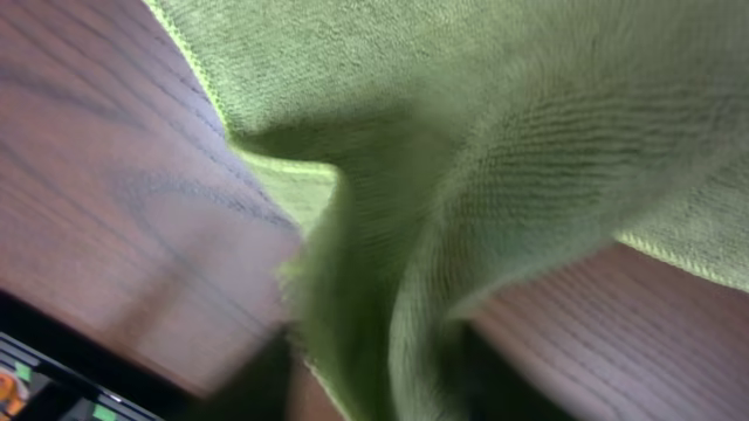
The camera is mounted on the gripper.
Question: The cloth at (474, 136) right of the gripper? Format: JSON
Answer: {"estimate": true}

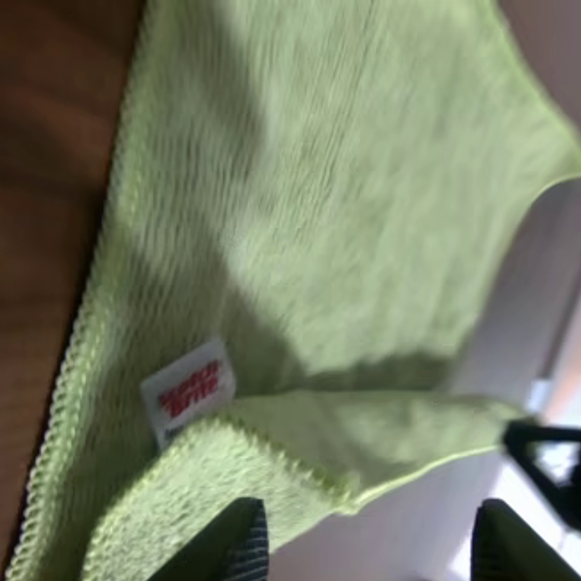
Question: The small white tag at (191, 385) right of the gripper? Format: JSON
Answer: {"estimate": false}

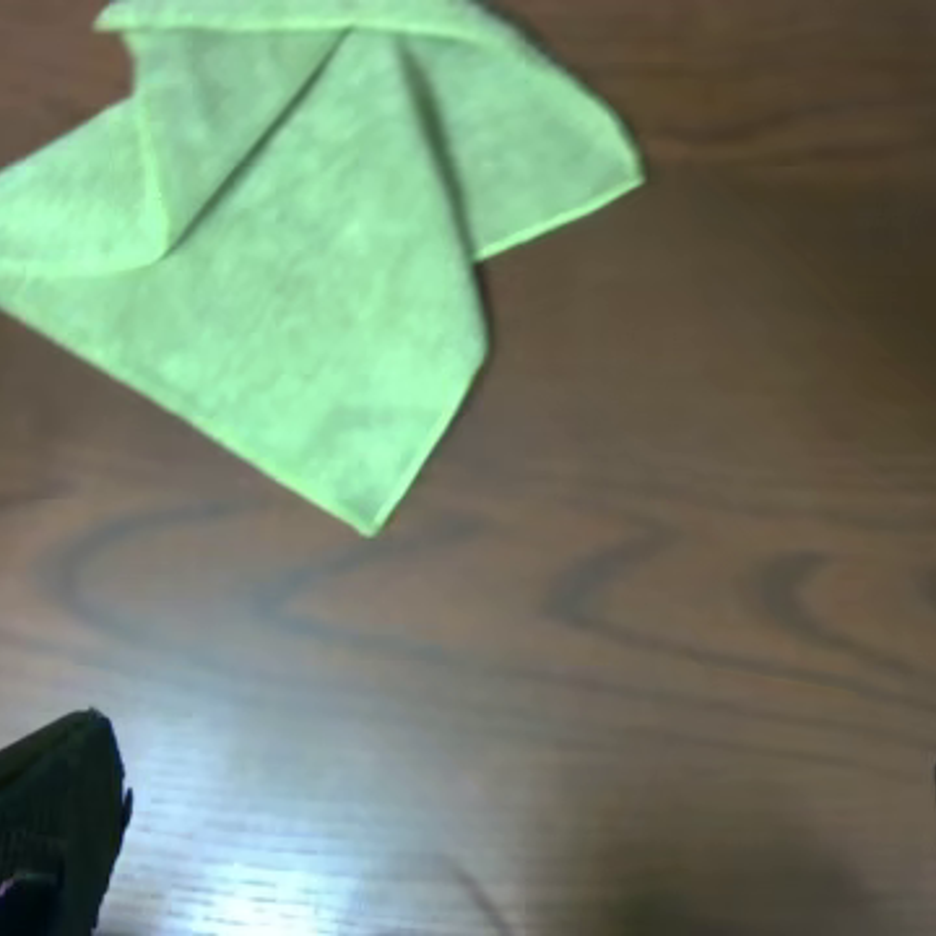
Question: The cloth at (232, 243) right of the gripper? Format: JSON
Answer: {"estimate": false}

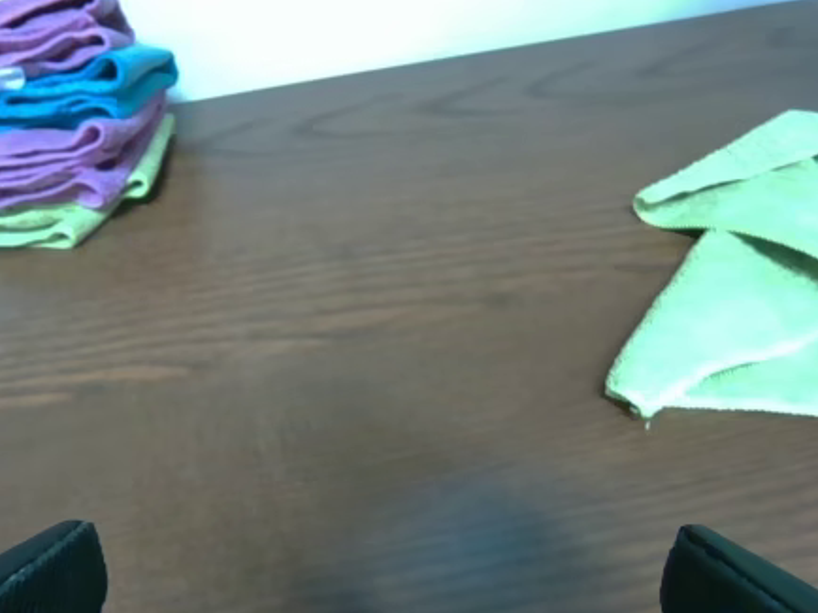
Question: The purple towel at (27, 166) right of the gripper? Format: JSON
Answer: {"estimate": false}

